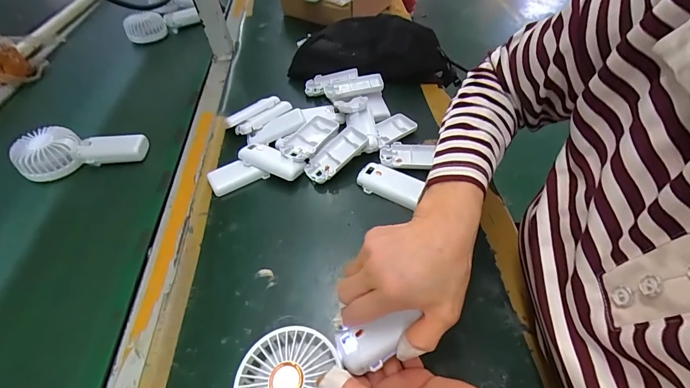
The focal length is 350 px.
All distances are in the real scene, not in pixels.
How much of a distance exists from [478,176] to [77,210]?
0.590m

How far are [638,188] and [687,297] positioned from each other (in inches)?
2.74

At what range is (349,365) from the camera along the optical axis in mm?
279

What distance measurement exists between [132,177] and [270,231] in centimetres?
28.1

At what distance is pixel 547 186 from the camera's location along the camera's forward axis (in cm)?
29.1

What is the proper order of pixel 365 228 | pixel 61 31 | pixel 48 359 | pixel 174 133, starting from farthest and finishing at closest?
pixel 174 133
pixel 61 31
pixel 48 359
pixel 365 228

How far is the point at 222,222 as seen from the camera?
442 millimetres

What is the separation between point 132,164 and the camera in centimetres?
54.0

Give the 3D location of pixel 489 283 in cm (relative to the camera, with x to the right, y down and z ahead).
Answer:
(15.2, 9.4, 36.4)

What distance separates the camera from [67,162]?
1.733 feet

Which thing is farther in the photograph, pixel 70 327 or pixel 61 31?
pixel 61 31

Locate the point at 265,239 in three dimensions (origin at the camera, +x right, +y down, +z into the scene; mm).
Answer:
(-96, 55, 420)

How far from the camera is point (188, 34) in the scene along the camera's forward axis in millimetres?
930

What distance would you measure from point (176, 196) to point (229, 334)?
0.716 ft

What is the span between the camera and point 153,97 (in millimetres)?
1028

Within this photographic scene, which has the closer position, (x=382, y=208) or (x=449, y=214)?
(x=449, y=214)

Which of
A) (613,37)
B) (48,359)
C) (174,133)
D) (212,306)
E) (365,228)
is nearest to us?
(613,37)

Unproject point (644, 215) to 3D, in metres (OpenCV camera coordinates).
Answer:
(0.178, 0.013, 0.205)

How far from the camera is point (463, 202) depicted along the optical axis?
0.912ft

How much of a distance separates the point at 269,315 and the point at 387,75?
521mm

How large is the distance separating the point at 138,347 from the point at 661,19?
1.576 ft

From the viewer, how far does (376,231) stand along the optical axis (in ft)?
0.932
